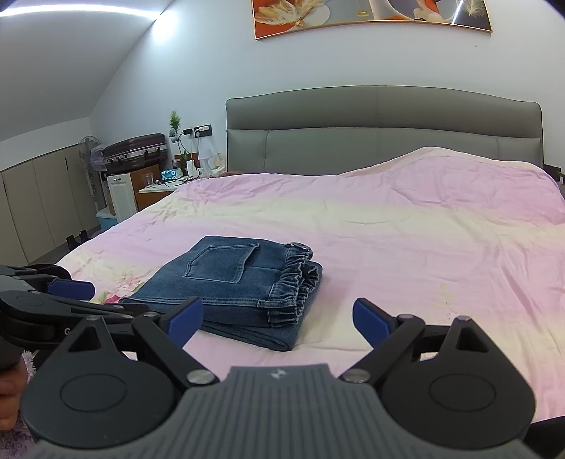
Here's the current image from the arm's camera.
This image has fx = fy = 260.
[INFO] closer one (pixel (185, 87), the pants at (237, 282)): the pants at (237, 282)
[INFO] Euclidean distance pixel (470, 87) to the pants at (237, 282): 1424 millimetres
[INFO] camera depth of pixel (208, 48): 1474 millimetres
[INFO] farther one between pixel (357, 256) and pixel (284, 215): pixel (284, 215)
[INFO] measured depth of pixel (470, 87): 966 millimetres
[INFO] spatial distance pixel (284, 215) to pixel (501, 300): 579 millimetres
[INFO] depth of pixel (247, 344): 370 millimetres
